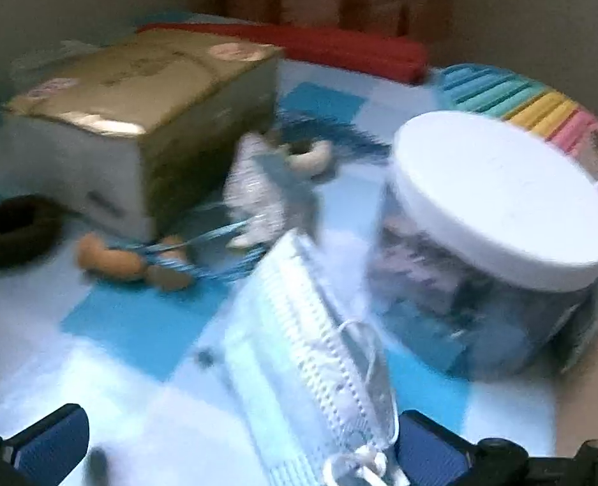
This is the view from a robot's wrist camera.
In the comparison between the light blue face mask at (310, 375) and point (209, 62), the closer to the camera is the light blue face mask at (310, 375).
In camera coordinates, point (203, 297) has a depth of 0.194 m.
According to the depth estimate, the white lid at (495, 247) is 0.140 m from the camera.
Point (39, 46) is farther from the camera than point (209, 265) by 0.148 m.
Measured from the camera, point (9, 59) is 0.322 m away.
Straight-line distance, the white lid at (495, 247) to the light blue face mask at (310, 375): 0.069 m.
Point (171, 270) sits 0.189 m from the camera.
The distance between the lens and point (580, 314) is 0.176 m.
